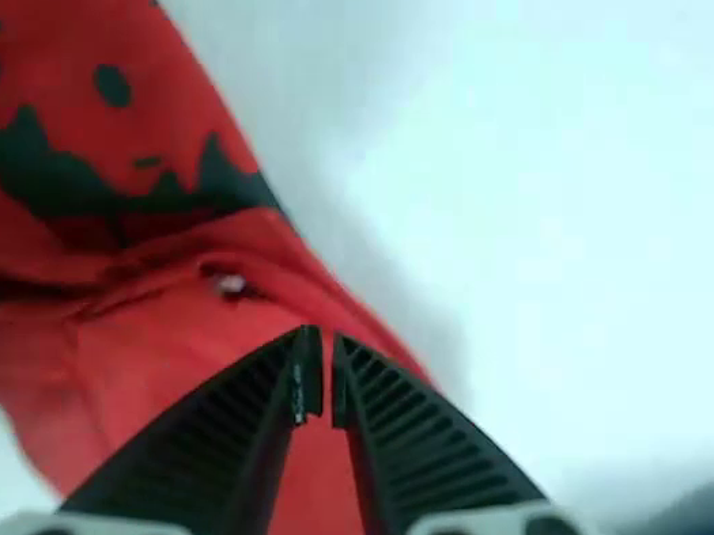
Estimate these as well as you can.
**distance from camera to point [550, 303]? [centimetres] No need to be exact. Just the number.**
18

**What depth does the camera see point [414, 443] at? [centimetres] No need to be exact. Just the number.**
10

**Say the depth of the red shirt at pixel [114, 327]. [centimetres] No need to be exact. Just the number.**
16

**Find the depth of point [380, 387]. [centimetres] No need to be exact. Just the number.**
11

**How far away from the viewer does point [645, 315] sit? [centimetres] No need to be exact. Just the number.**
18

